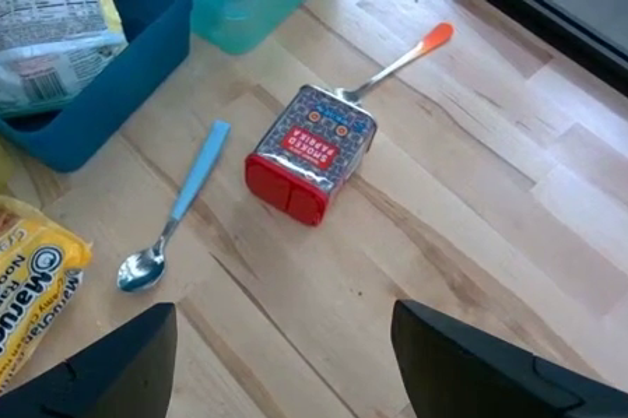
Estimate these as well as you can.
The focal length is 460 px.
the orange-handled spoon located at x=438, y=37 offset from fingertips - right 6 in, up 4 in, forward 14 in
the blue-handled spoon located at x=143, y=267 lateral displacement from the fingertips - left 3 in
the blue-handled spoon located at x=143, y=267 forward distance from tips along the gripper's axis - 8 in
